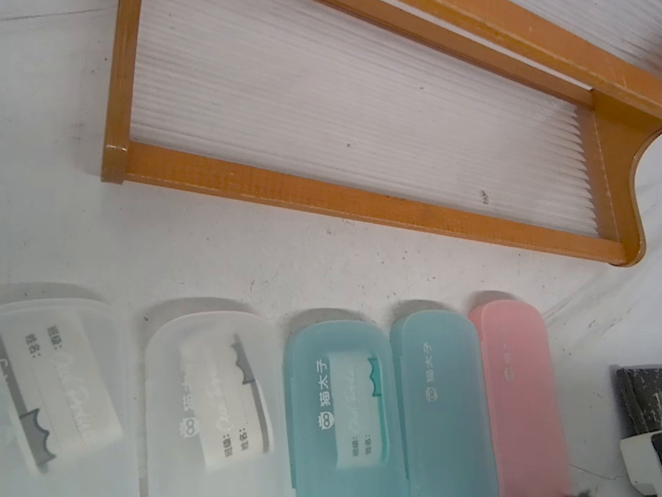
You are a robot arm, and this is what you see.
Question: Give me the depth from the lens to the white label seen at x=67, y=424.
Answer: approximately 23.2 cm

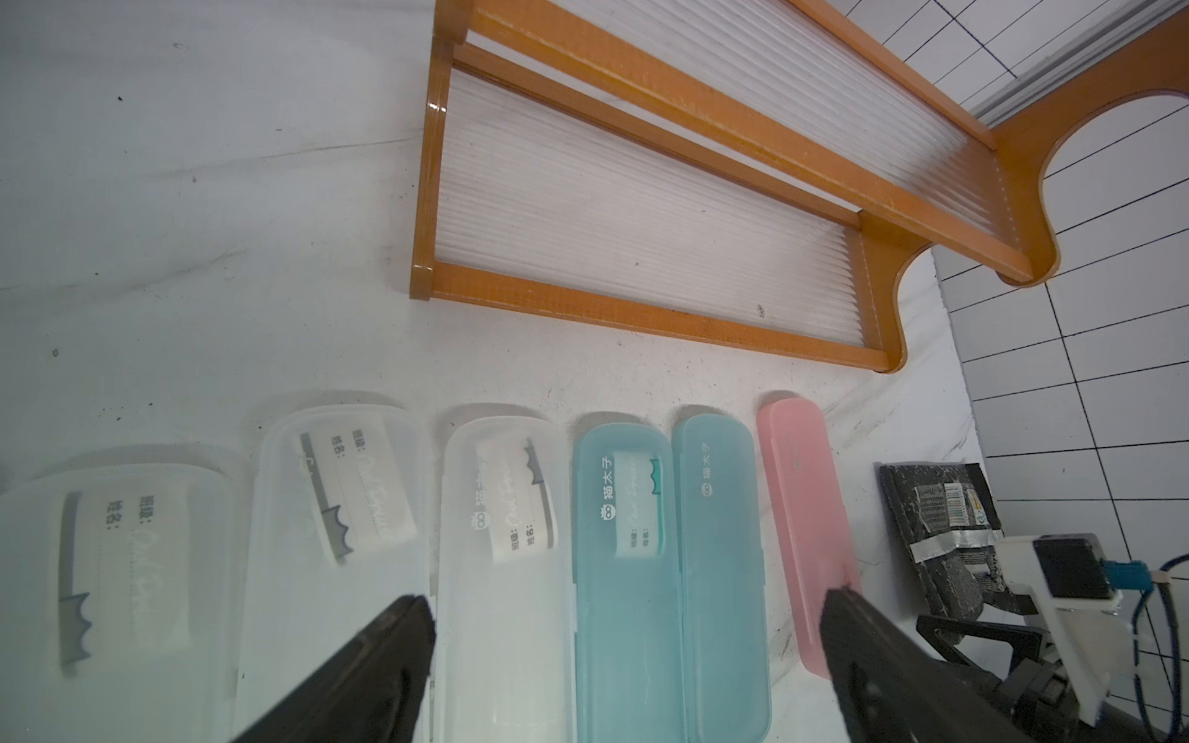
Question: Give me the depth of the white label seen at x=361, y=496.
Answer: approximately 22.4 cm

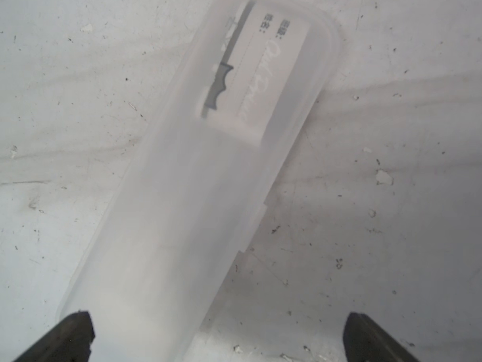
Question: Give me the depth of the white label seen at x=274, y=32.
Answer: approximately 15.6 cm

